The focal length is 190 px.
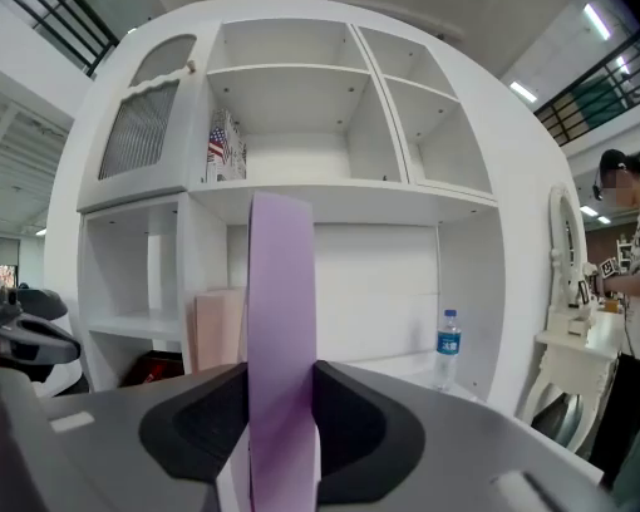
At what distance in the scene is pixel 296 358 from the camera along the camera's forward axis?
0.091 metres

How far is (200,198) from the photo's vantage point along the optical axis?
30.5cm

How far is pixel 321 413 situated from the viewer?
7.9 centimetres

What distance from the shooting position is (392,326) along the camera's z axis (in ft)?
1.934

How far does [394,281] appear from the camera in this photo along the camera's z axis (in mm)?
605

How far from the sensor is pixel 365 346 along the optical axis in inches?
22.42

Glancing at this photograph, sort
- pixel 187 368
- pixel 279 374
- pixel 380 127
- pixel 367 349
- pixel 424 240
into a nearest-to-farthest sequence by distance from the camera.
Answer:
pixel 279 374, pixel 187 368, pixel 380 127, pixel 367 349, pixel 424 240

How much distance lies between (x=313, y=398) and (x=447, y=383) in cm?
56.4

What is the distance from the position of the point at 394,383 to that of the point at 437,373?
1.833 feet

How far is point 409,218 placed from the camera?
549 millimetres

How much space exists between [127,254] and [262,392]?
0.556 metres

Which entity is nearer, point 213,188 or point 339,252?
point 213,188

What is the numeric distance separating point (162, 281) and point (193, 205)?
0.352 metres

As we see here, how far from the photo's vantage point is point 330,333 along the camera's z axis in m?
0.558

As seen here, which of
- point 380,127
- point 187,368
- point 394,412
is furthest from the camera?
point 380,127

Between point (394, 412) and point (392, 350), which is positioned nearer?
point (394, 412)

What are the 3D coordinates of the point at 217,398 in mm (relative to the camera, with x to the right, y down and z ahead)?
(-39, 58, 57)

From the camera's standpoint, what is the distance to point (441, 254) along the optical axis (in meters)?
0.618

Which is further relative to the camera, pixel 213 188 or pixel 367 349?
pixel 367 349

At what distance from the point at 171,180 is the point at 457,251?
2.446 feet

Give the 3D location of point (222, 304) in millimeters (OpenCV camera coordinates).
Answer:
(-146, 73, 256)

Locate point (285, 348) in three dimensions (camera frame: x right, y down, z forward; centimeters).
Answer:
(-1.7, 4.8, 9.0)

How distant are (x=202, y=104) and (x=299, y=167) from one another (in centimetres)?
32.4
